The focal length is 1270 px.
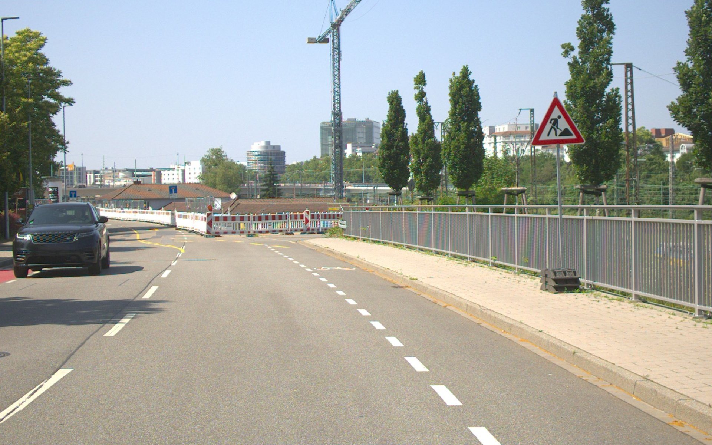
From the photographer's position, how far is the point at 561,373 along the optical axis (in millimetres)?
11443

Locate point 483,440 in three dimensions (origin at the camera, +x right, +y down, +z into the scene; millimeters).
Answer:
(834, 1429, 8202)

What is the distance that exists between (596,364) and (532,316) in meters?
4.22

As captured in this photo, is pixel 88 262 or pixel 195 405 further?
pixel 88 262

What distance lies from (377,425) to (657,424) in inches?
76.5

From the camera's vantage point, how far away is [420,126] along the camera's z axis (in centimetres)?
5381

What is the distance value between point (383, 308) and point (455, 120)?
850 inches

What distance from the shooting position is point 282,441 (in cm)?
817

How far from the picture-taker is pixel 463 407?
9.63 metres

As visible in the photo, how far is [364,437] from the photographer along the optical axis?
8.32m

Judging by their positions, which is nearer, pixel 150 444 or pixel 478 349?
pixel 150 444

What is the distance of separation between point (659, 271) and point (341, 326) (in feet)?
14.2

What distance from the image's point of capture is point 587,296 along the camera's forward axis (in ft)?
59.9

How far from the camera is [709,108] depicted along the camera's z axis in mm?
18274

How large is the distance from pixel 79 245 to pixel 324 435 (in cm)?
2081

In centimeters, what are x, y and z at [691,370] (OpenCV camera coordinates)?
(283, 127, 1063)

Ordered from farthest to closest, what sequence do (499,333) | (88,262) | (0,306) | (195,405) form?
(88,262) → (0,306) → (499,333) → (195,405)

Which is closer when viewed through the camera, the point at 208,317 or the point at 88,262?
the point at 208,317

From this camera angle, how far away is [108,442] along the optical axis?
8196 mm

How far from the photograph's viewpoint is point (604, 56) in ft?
83.5

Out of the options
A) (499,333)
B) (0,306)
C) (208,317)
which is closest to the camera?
(499,333)

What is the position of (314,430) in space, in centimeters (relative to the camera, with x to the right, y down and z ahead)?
(-27, 143, 860)

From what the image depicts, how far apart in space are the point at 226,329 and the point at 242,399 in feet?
18.2
